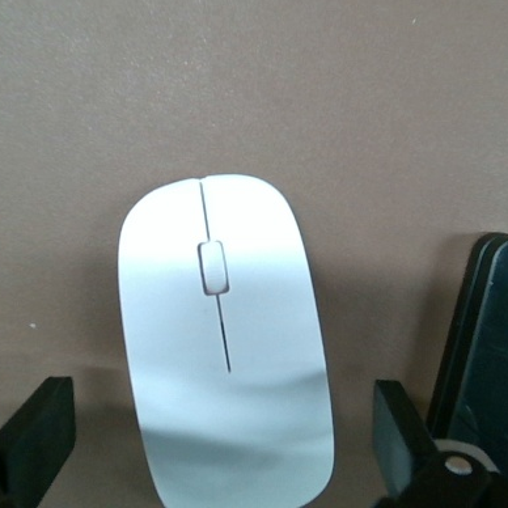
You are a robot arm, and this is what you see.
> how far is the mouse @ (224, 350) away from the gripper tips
1.0 in in a straight line.
